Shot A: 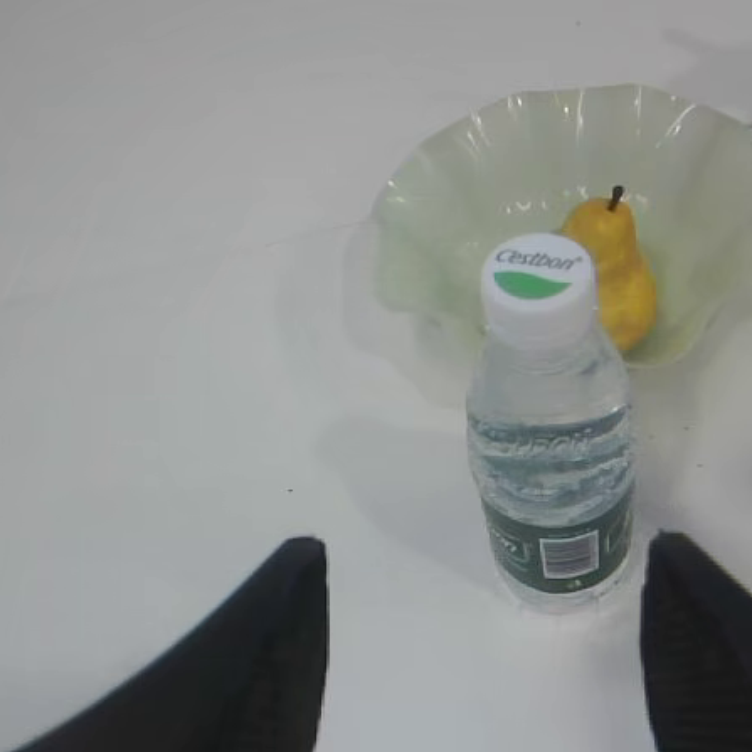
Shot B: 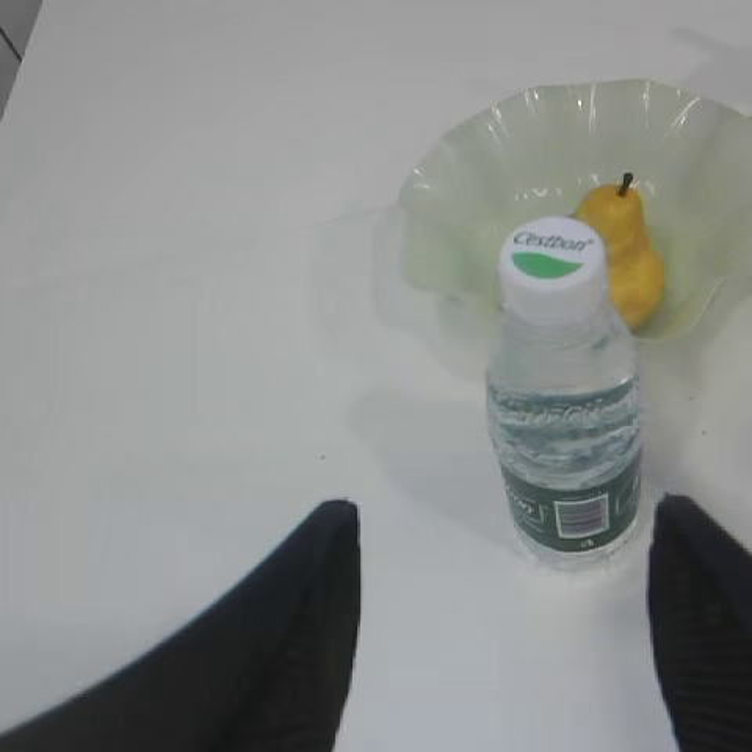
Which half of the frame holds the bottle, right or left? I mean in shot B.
right
